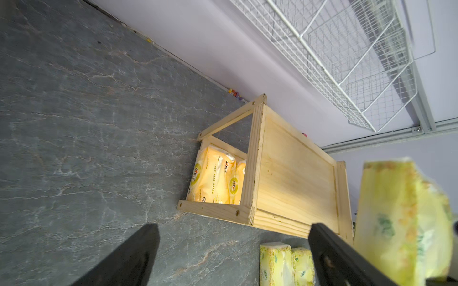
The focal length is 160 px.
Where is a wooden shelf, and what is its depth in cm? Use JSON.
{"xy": [297, 178], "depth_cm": 28.9}
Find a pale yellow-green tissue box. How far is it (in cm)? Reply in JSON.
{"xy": [396, 217], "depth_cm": 13.9}
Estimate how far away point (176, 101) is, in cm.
41.4
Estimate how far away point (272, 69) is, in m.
0.477
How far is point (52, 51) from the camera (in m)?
0.288
